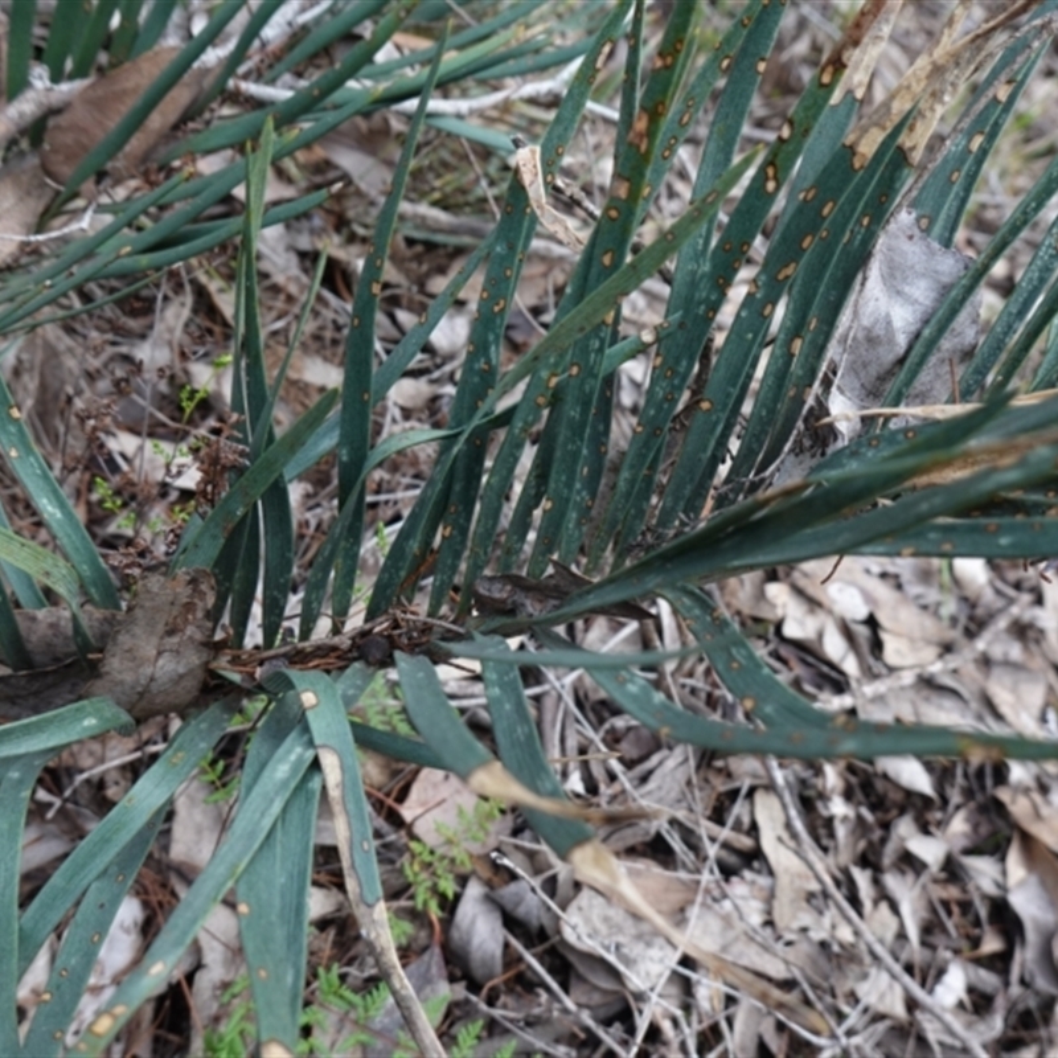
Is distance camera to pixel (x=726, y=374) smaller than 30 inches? yes
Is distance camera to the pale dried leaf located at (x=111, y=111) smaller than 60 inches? yes
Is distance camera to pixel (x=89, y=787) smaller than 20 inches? no
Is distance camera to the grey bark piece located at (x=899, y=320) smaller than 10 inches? no
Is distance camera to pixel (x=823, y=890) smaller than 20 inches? no
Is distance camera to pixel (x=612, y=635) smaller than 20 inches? no
